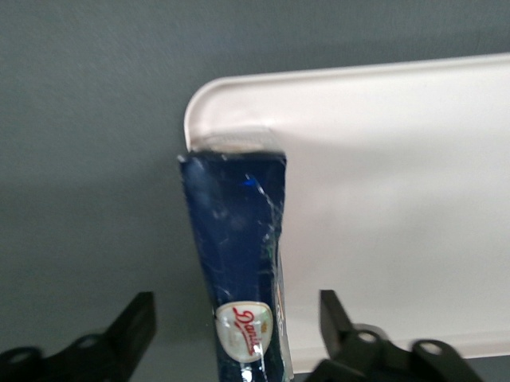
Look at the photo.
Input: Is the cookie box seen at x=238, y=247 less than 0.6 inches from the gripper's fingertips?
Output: Nope
